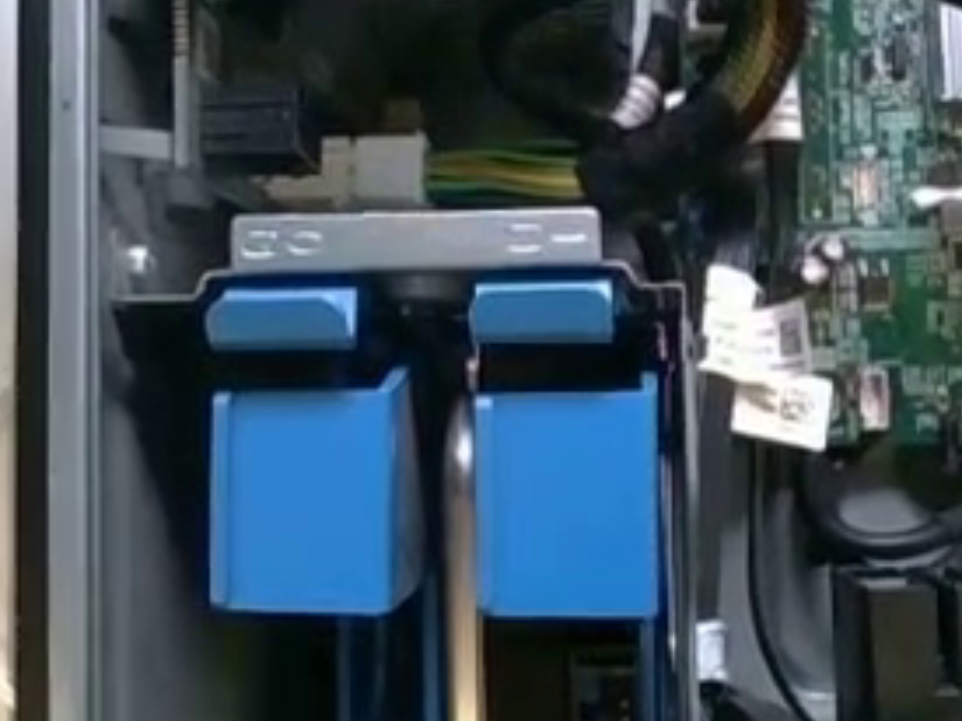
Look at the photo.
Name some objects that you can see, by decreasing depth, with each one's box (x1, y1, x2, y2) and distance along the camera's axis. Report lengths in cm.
- blue drive bracket: [210, 371, 423, 616]; 16.5 cm
- blue drive bracket: [469, 276, 661, 620]; 16.3 cm
- blue drive bracket: [203, 287, 360, 354]; 16.2 cm

